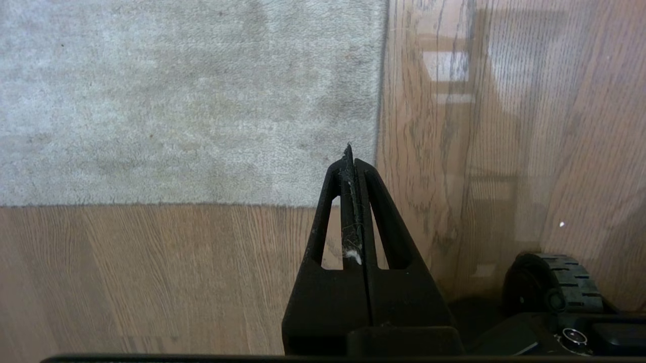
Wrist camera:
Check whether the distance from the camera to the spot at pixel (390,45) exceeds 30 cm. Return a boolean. True
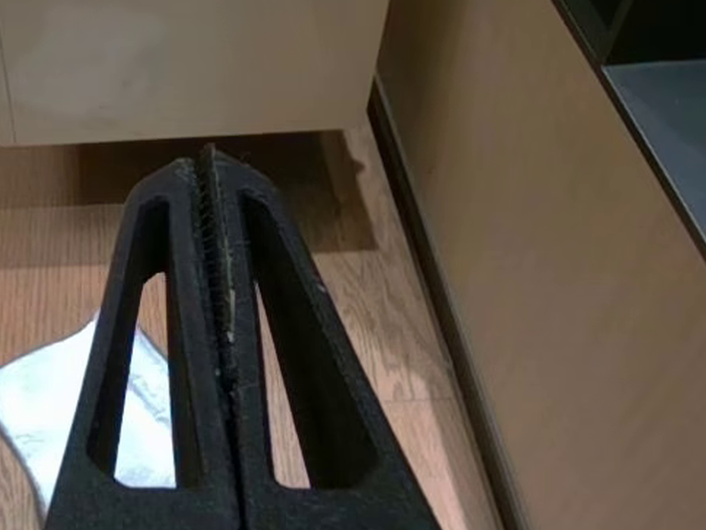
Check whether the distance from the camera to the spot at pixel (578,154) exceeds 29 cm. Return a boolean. True
